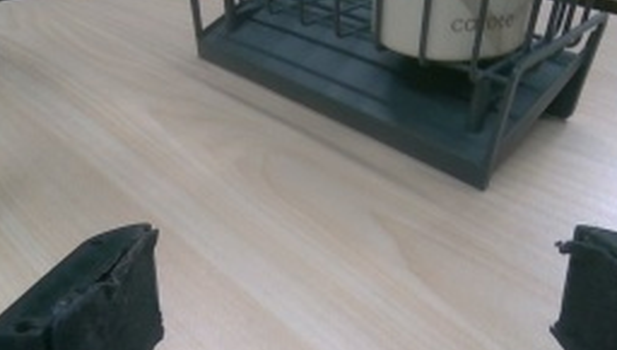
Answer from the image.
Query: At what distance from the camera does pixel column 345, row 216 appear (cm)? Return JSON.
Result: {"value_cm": 23.4}
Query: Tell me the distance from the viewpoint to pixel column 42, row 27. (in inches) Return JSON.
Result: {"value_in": 17.1}
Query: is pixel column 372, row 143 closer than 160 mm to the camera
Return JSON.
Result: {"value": false}
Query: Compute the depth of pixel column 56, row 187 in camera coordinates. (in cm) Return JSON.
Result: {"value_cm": 25.5}
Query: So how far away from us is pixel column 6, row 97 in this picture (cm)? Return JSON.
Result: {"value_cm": 33.4}
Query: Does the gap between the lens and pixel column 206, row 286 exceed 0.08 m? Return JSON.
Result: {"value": true}
